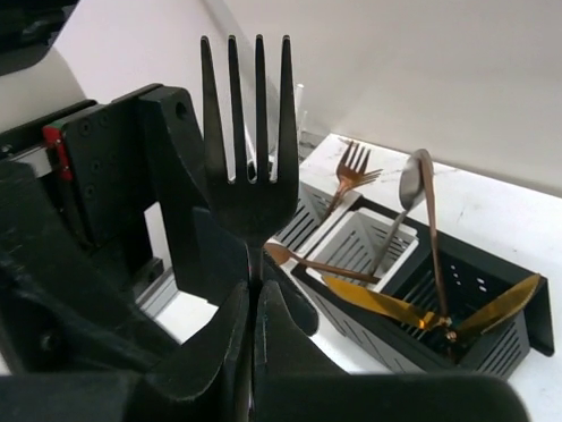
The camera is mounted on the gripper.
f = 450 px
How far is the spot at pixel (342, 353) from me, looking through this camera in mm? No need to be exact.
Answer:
493 millimeters.
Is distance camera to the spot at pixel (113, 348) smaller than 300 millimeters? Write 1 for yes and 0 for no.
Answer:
1
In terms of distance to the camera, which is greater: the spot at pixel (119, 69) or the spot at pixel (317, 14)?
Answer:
The spot at pixel (119, 69).
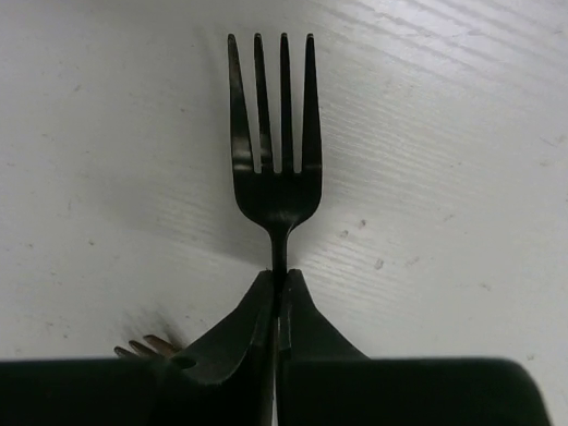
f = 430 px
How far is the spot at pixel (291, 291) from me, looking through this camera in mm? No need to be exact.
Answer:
119 millimeters.
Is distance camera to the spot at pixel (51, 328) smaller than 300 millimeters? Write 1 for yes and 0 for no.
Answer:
1
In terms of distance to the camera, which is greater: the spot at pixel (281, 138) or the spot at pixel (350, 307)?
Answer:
The spot at pixel (350, 307).
